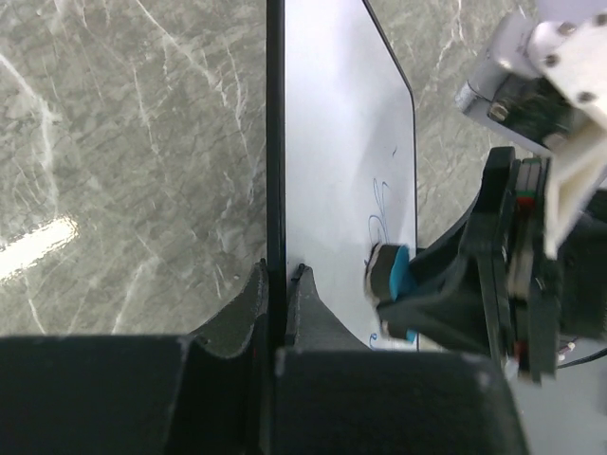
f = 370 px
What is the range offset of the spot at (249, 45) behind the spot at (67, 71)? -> 6.5 cm
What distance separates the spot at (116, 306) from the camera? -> 28.8 cm
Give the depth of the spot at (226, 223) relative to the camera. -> 32.8 cm
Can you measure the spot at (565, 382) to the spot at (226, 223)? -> 57.5 cm
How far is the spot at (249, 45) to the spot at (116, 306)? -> 25.5 cm
